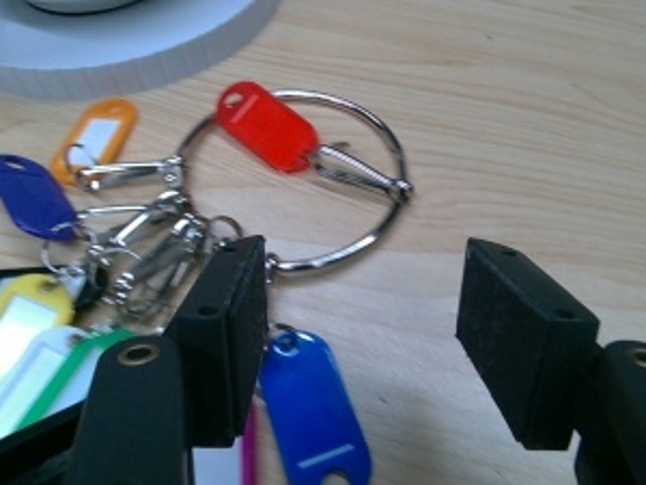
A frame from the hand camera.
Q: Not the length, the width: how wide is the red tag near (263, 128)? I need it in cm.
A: ~2.2 centimeters
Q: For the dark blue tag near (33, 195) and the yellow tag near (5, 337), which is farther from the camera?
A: The dark blue tag
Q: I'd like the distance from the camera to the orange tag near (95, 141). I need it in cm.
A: ~18.1 centimeters
